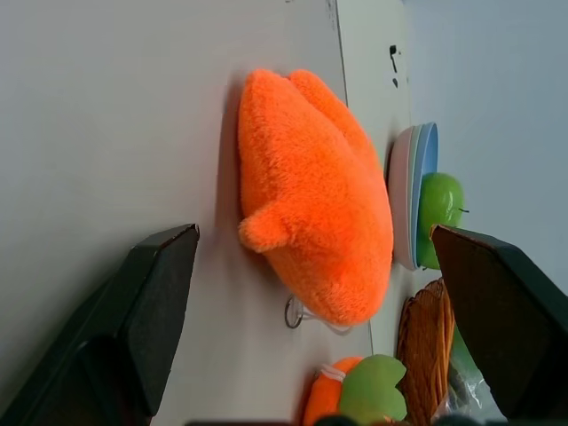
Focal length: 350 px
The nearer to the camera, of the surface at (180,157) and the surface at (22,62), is the surface at (22,62).
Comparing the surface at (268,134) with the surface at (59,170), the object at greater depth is the surface at (268,134).
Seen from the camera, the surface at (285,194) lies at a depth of 11.3 cm.
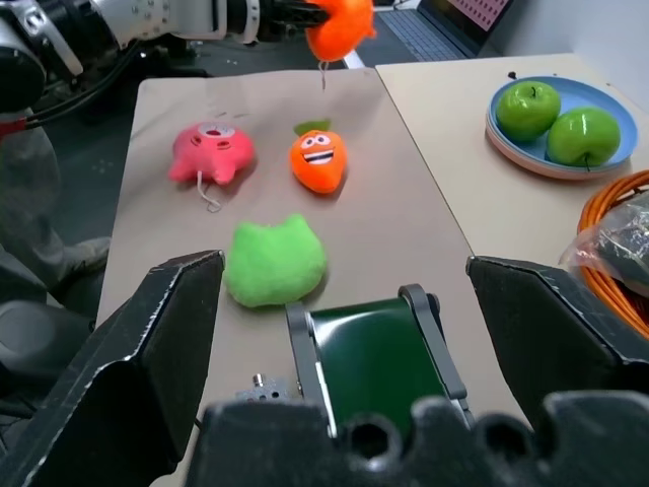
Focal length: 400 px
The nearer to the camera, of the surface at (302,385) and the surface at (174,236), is the surface at (302,385).
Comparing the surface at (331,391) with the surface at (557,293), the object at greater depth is the surface at (331,391).
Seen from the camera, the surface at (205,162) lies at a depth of 45.9 cm.
